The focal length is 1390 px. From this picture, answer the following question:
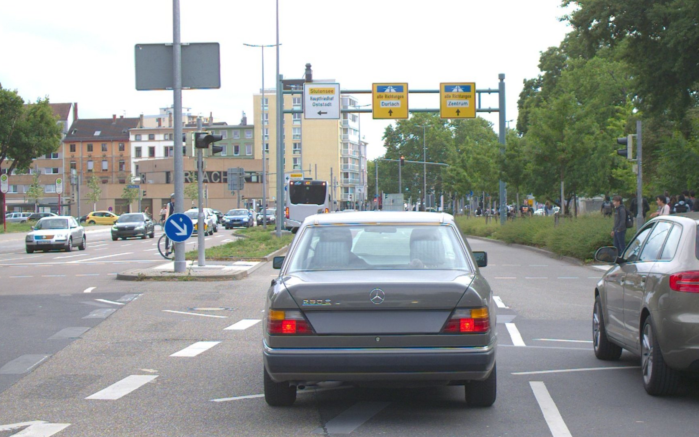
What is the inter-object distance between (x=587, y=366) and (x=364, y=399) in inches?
128

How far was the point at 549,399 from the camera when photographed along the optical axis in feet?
35.7

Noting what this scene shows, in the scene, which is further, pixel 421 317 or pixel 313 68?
pixel 313 68

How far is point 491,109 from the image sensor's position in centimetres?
6679

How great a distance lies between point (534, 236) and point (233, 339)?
3600 cm

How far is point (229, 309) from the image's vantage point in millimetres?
19463

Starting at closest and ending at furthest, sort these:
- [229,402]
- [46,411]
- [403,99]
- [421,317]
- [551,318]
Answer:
1. [421,317]
2. [46,411]
3. [229,402]
4. [551,318]
5. [403,99]

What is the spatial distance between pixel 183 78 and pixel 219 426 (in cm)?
1999

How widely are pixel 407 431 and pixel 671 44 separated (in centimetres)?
4830

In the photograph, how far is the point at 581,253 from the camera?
3880 cm

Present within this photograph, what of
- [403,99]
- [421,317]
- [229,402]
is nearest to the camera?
[421,317]

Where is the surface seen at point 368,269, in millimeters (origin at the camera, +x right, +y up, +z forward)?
(150, -404, 10998)

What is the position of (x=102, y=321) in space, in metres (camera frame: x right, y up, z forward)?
(-3.08, -1.27, 17.39)

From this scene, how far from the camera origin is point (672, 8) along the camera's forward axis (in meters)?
51.9

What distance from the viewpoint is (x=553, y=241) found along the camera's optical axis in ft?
154

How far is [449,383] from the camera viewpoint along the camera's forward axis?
8.82 m

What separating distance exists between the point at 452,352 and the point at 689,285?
2.07 m

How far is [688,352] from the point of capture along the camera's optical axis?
1004 cm

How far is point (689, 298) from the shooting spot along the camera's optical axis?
999cm

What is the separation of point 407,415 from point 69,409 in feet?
8.09

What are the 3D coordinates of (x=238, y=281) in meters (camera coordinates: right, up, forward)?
(-2.06, -1.16, 25.76)

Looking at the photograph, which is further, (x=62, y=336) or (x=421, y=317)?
(x=62, y=336)

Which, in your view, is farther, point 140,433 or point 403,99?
point 403,99
